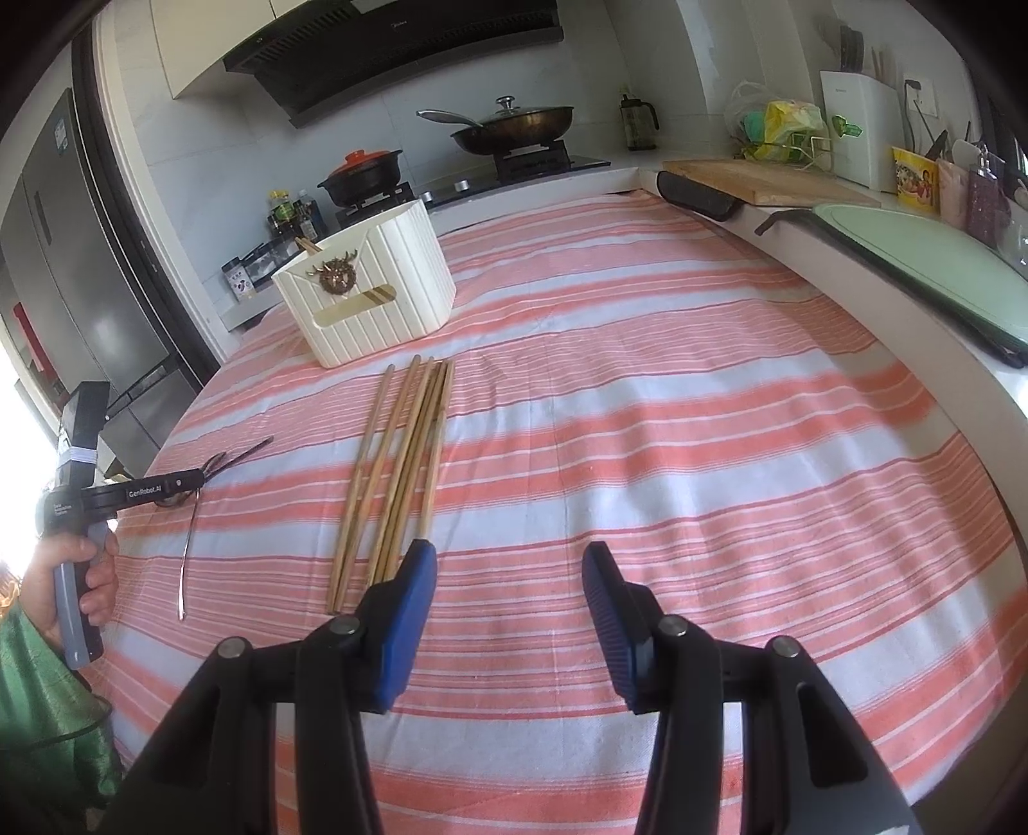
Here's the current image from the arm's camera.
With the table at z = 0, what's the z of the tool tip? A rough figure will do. 50 mm
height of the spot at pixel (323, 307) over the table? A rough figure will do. 68 mm
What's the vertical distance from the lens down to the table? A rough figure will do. 163 mm
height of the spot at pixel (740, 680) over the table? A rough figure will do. 73 mm
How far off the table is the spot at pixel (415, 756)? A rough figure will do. 0 mm
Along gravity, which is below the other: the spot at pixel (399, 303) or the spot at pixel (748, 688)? The spot at pixel (399, 303)
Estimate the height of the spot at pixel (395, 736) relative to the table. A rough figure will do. 0 mm
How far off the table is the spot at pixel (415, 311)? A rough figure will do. 27 mm
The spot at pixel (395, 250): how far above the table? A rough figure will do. 93 mm
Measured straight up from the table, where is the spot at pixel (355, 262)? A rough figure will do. 97 mm
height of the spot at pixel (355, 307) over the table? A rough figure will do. 54 mm
